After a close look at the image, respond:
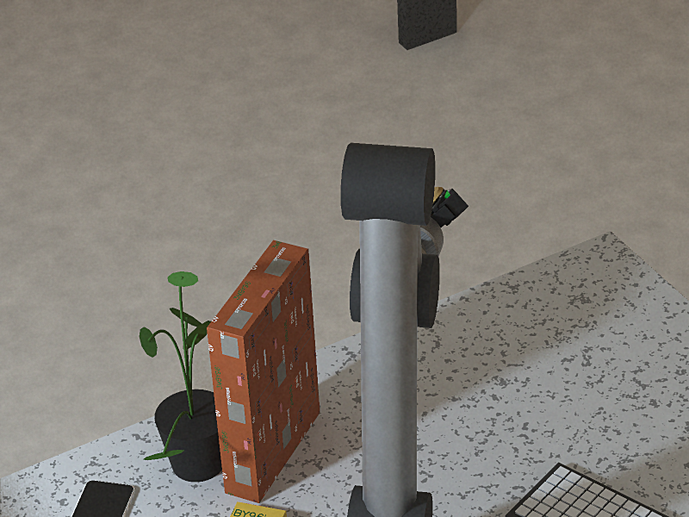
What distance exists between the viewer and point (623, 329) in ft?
10.97

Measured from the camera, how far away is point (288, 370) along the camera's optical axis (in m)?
3.07

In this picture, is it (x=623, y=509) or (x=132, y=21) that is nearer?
(x=623, y=509)

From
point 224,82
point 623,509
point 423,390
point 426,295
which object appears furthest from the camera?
point 224,82

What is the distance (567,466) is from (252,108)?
85.96 inches

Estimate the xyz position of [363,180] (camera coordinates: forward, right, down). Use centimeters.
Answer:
(258.3, 2.3, -9.2)

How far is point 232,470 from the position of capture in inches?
120.64

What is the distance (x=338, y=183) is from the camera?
4866mm

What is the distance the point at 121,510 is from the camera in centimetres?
307.4

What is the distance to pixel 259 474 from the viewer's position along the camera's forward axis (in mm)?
3059

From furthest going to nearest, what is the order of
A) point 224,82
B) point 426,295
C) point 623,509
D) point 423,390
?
point 224,82
point 423,390
point 623,509
point 426,295

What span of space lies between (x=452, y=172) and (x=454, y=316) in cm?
152.4

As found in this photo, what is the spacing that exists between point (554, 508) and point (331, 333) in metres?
1.49

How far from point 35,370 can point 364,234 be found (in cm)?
191.6

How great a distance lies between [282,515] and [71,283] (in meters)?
1.71

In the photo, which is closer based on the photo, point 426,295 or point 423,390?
point 426,295

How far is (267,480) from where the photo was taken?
121.73 inches

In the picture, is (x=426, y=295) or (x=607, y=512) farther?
(x=607, y=512)

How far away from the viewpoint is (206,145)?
5005 millimetres

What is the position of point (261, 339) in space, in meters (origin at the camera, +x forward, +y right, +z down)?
(2.951, -0.112, 0.108)

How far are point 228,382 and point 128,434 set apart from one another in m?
0.31

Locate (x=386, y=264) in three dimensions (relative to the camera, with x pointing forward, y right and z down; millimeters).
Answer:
(2636, 50, 7)

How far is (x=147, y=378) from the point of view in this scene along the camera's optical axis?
4.38m
